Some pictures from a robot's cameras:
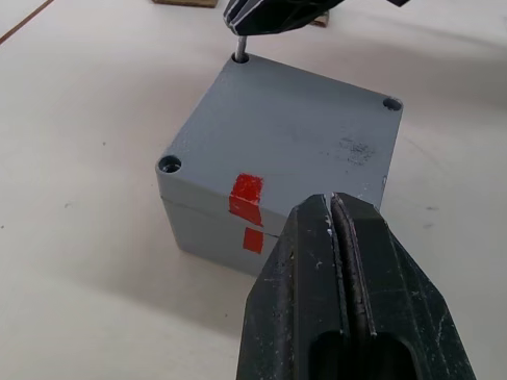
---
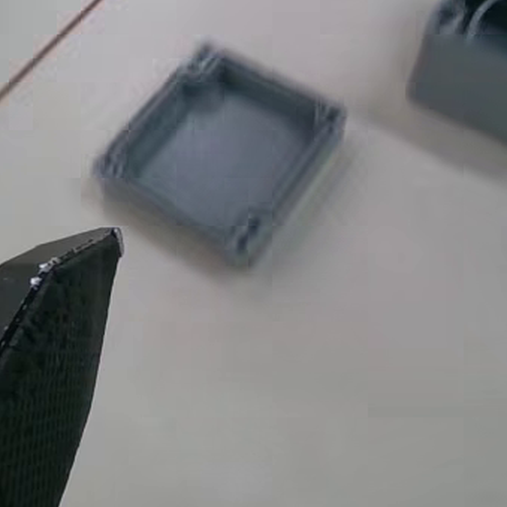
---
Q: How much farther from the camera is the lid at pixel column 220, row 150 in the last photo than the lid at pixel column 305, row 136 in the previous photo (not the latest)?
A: 84 millimetres
